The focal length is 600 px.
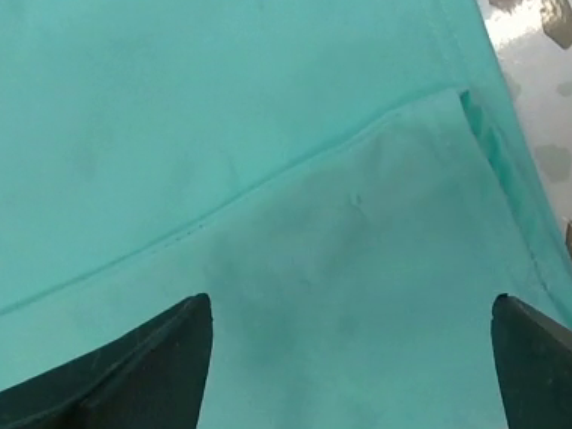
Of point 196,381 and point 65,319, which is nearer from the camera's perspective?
point 196,381

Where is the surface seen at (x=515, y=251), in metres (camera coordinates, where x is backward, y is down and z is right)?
(-0.214, 0.014, 0.086)

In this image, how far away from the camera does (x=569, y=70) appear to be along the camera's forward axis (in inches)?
8.00

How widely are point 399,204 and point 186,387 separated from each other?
0.12m

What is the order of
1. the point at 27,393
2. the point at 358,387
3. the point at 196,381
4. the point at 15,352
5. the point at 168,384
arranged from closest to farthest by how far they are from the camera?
the point at 27,393
the point at 168,384
the point at 196,381
the point at 358,387
the point at 15,352

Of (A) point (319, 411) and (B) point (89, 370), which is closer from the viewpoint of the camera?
(B) point (89, 370)

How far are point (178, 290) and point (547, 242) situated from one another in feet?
0.47

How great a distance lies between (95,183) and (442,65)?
13.7 cm

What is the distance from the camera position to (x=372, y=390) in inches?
9.02

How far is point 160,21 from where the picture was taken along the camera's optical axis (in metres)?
0.22

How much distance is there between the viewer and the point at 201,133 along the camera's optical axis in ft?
0.75

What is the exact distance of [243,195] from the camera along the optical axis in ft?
0.75

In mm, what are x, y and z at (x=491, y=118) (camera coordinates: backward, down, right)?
(-210, -35, 74)

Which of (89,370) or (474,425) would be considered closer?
(89,370)

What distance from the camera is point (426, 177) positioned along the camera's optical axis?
21.6 centimetres

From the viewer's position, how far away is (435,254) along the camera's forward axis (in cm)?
21.9

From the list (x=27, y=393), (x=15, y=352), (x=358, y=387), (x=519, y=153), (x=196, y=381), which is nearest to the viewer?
(x=27, y=393)

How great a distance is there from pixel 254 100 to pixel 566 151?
116mm

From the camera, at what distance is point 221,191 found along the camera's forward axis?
0.23 metres

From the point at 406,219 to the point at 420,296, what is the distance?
0.099 feet

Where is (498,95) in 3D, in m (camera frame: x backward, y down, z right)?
(-0.208, -0.043, 0.077)

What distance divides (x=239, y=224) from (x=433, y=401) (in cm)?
10.2

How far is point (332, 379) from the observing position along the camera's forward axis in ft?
0.76
